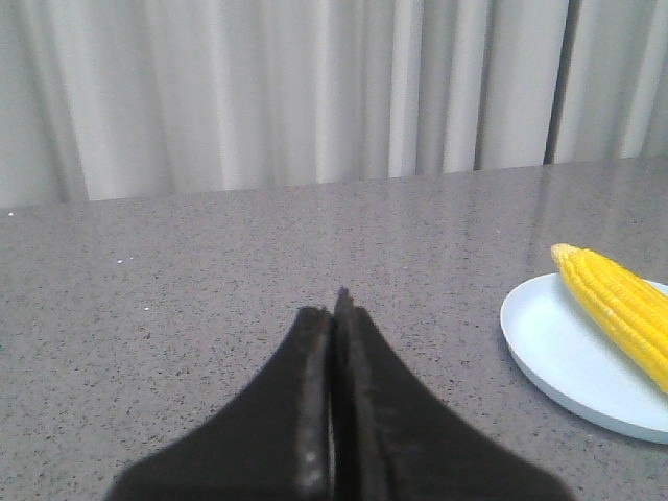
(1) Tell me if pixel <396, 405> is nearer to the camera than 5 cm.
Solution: No.
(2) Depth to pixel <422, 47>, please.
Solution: 69.0 cm.
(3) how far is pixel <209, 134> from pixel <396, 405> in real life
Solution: 66.0 cm.
